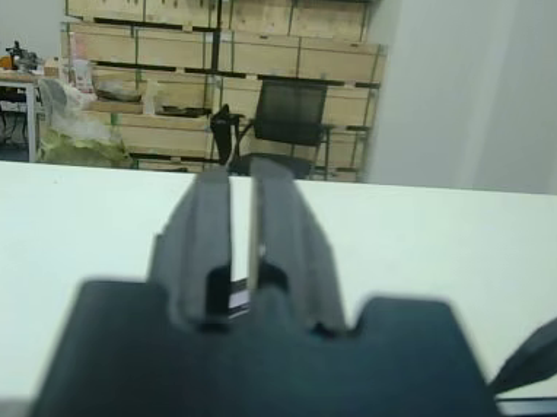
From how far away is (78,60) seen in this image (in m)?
2.738

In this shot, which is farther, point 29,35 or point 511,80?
point 29,35

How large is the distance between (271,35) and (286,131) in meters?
0.662

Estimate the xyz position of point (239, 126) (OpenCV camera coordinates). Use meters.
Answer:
(-0.249, -0.529, 2.748)

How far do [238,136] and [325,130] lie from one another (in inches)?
23.78

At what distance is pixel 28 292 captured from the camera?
0.310 metres

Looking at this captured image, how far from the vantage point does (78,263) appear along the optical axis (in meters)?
0.363

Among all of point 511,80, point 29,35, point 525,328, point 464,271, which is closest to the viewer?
point 525,328

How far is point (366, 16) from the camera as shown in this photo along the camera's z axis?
2956 millimetres

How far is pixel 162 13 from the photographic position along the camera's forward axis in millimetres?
2821

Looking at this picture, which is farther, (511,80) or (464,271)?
(511,80)

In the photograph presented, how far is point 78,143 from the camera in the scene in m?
2.348

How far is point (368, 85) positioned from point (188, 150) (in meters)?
1.240

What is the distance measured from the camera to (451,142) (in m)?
2.757

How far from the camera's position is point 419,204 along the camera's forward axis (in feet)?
2.220

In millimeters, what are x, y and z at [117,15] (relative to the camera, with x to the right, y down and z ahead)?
(-1084, -1304, 2816)

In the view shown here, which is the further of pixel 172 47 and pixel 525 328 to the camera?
pixel 172 47

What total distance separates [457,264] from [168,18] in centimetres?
286.7

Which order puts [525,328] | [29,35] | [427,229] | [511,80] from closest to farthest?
1. [525,328]
2. [427,229]
3. [511,80]
4. [29,35]

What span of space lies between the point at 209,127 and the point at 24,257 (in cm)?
243.3

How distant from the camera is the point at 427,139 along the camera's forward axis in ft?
9.082

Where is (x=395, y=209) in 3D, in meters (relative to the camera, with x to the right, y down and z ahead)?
(0.170, 0.001, 0.646)

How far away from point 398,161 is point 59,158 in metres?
2.053
